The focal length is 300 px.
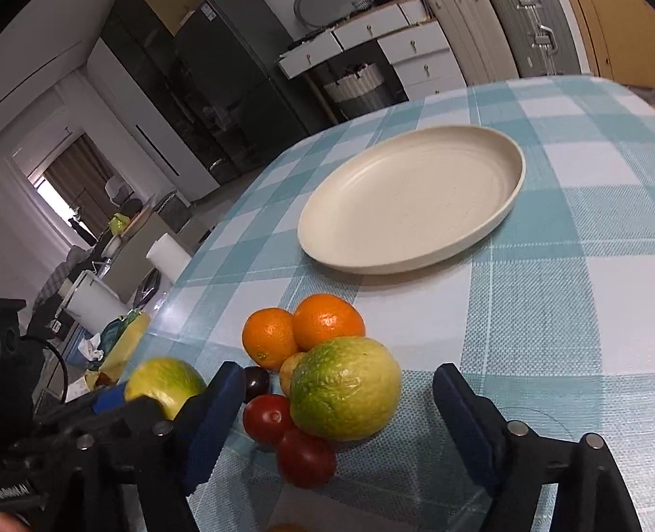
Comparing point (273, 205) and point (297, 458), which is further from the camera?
point (273, 205)

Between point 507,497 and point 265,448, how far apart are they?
0.148 meters

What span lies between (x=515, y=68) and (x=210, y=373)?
170.6cm

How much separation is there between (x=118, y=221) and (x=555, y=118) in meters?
1.542

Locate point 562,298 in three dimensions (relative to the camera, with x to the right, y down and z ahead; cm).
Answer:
(12.4, 1.4, 12.0)

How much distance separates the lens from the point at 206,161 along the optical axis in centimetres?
269.7

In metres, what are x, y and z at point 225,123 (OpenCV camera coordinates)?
(-0.852, -1.201, 2.161)

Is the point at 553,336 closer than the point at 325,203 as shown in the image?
Yes

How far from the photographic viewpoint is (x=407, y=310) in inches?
6.78

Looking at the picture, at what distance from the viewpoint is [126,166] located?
2.683 m

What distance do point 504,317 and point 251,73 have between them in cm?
210.2

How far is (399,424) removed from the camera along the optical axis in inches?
4.97

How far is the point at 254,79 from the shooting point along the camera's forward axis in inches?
66.00

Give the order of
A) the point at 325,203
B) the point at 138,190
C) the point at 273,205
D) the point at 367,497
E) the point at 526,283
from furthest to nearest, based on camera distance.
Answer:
the point at 138,190 > the point at 273,205 > the point at 325,203 > the point at 526,283 > the point at 367,497

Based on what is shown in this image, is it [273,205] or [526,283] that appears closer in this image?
[526,283]

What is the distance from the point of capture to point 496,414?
0.238 ft

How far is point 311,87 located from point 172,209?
117.7 cm

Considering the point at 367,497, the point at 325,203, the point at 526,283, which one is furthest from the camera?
the point at 325,203

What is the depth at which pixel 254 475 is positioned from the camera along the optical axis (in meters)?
0.141

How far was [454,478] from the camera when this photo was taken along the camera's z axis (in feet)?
0.308

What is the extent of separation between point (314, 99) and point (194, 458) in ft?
7.165

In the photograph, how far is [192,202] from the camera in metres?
3.277

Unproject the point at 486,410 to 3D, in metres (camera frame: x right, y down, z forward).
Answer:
(0.050, 0.045, 0.075)
